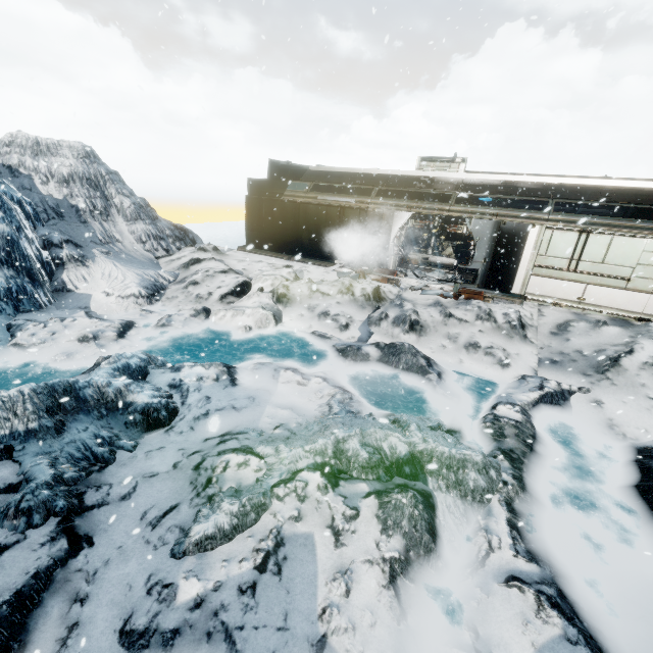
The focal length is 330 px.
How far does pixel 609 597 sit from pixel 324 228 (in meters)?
15.2

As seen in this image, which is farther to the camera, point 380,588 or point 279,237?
point 279,237

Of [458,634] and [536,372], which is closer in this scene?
[458,634]

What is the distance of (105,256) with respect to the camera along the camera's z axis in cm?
1375

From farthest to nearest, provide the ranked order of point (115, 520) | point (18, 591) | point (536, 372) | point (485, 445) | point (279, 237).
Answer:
point (279, 237)
point (536, 372)
point (485, 445)
point (115, 520)
point (18, 591)

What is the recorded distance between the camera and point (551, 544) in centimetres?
491

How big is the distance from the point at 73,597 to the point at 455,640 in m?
4.34

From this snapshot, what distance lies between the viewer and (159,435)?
6070mm

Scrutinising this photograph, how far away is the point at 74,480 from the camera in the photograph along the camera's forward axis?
472 centimetres

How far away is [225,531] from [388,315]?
8.24 m

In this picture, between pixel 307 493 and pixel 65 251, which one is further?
pixel 65 251

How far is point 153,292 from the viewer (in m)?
12.5

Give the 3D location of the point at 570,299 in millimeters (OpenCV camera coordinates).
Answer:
(9221, -1020, 12320)

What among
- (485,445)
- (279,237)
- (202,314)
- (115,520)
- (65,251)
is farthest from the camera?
(279,237)

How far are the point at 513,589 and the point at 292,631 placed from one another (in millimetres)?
2747

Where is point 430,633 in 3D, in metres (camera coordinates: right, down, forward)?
(1.22, 3.60, 3.84)

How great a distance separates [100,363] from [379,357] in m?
6.92

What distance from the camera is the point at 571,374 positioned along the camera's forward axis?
901cm

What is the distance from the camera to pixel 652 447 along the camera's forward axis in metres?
6.73

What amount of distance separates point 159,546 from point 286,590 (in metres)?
1.70

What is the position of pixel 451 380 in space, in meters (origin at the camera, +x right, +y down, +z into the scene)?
(3.41, 1.46, 8.91)

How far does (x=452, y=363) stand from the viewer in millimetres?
9656

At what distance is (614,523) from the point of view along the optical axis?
17.6 ft
